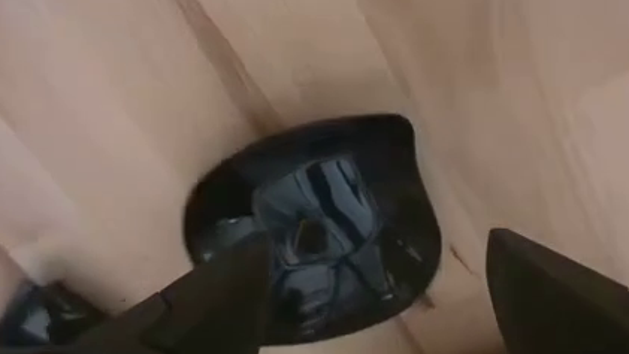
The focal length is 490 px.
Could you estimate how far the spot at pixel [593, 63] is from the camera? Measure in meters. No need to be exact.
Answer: 0.16 meters
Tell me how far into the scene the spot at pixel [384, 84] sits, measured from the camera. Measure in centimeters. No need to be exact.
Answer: 17 centimeters
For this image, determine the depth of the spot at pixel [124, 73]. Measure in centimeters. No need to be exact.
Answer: 18 centimeters
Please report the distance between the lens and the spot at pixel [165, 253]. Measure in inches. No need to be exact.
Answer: 8 inches
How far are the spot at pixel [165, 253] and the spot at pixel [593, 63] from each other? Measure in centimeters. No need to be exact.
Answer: 18 centimeters
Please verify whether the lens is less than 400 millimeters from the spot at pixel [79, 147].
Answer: Yep
